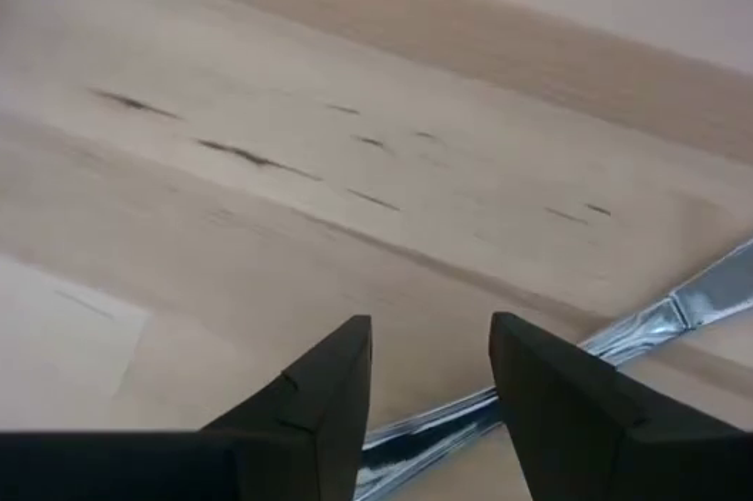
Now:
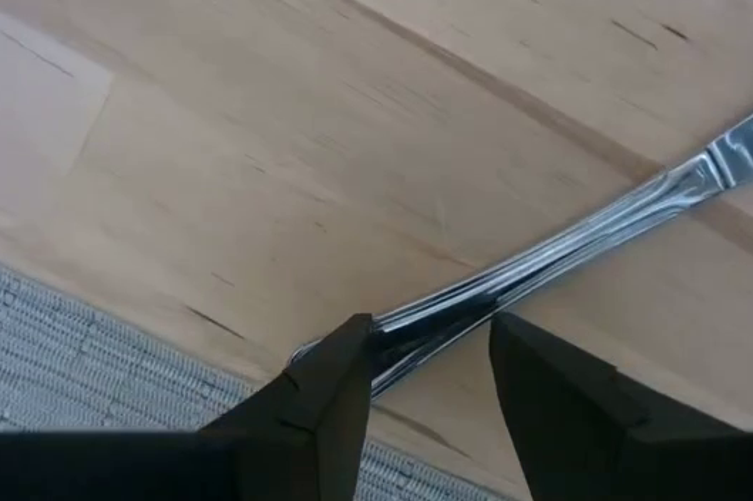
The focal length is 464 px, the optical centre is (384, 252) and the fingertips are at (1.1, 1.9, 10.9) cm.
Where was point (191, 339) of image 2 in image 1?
out of view
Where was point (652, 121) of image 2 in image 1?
[602, 282]
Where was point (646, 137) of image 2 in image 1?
[594, 296]
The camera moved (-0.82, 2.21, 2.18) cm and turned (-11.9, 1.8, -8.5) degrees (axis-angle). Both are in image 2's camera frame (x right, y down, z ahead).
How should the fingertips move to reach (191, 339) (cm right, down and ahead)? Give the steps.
Match in image 1: out of view, so can't triangulate
Depth by eye: about 11.5 cm
Right of the camera = (x - centre x) * depth / focal length = (191 - 384) * 11.5 / 464 = -4.8 cm
Down from the camera = (y - centre y) * depth / focal length = (339 - 252) * 11.5 / 464 = 2.2 cm
Offset = (right, down, depth) - fingertips = (-4.8, 2.2, 11.5) - (1.1, 1.9, 10.9) = (-5.9, 0.3, 0.6) cm
Between the fingers? no
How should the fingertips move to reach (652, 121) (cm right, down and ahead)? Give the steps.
Match in image 1: (602, 282)
Lens distortion: small
Corrected for the turn = (602, 282) rotated by (11.9, -1.8, 8.5) degrees = (585, 216)
Disparity in y = 216 - 121 = 95 px
Pixels from centre = 216 - 252 = -36 px
Depth = (focal length * move down - pixels from centre * move ahead) / disparity = (464 * 2.21 - (-36) * 2.18) / 95 = (1025.44 - (-78.48)) / 95 = 1103.92 / 95 = 11.6 cm
Right of the camera = (x - centre x) * depth / focal length = (652 - 384) * 11.6 / 464 = 6.7 cm
Down from the camera = (y - centre y) * depth / focal length = (121 - 252) * 11.6 / 464 = -3.3 cm
Offset = (right, down, depth) - fingertips = (6.7, -3.3, 11.6) - (1.1, 1.9, 10.9) = (5.6, -5.2, 0.7) cm
Between the fingers? no
